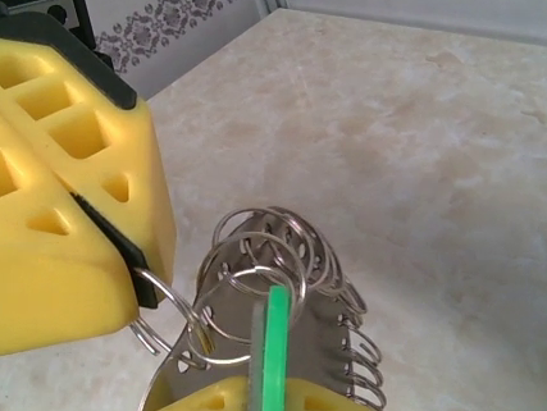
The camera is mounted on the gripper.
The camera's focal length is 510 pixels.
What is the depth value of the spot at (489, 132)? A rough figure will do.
49 centimetres.
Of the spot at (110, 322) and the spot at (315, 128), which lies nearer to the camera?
The spot at (110, 322).
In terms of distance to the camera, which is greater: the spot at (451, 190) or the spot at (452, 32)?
The spot at (452, 32).
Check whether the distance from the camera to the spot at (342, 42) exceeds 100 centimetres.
No.
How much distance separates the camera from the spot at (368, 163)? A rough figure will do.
51 centimetres.
